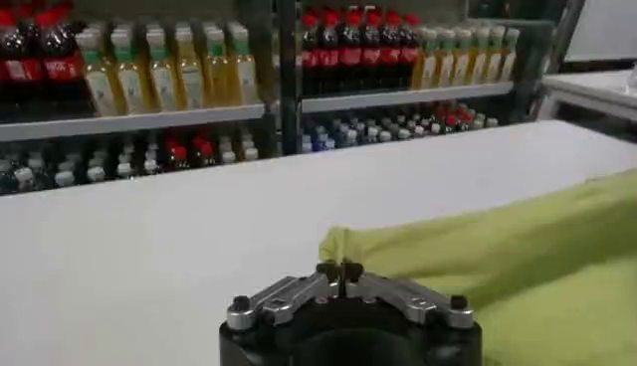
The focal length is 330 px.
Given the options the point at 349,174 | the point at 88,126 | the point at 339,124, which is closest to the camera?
the point at 349,174

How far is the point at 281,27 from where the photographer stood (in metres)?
0.79

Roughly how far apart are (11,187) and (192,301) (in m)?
0.89

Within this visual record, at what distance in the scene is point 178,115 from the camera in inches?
34.36

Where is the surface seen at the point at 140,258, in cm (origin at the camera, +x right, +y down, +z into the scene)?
(-16.8, 6.7, 30.7)

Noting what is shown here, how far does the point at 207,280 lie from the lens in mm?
286

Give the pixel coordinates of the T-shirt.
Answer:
(518,249)

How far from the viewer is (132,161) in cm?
94.6

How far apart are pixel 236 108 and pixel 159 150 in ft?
0.94

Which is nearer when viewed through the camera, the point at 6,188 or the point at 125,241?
the point at 125,241

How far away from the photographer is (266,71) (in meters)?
0.88

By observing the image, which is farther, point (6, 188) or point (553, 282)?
point (6, 188)

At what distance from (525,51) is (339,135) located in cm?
76.3

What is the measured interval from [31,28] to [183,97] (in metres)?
0.34

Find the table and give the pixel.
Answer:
(200, 240)

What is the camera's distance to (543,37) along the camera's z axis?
1144 millimetres

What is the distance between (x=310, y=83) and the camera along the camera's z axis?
1.00 meters

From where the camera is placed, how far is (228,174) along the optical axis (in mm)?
453

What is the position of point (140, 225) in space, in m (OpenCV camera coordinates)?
(-0.191, 0.041, 0.350)
